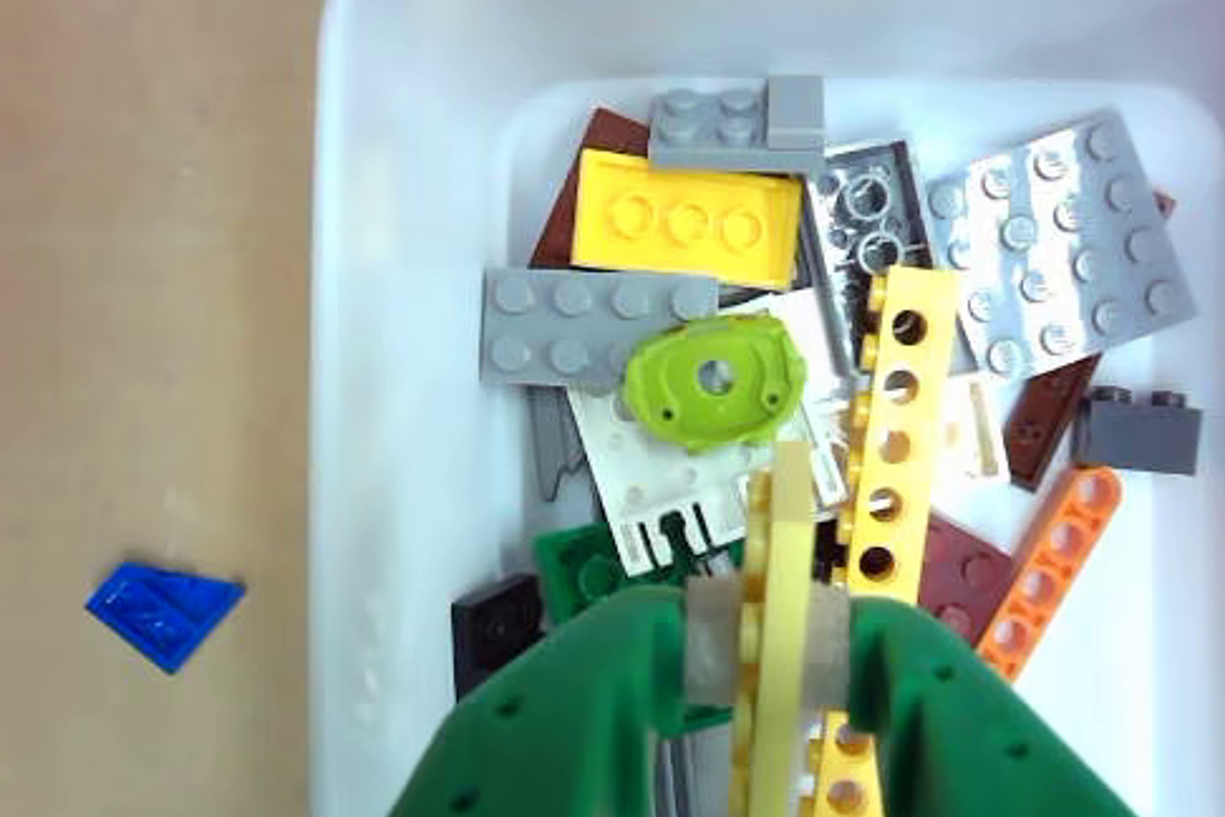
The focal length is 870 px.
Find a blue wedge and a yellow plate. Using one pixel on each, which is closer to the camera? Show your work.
Blue wedge: pixel (167, 614), depth ≈ 23.8 cm
Yellow plate: pixel (684, 223), depth ≈ 20.6 cm
Depths: 20.6 < 23.8
Answer: yellow plate
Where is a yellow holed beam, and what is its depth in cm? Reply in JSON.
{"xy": [896, 460], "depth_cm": 19.8}
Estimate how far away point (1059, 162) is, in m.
0.20
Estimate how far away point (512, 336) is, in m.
0.21
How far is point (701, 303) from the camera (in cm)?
20.3
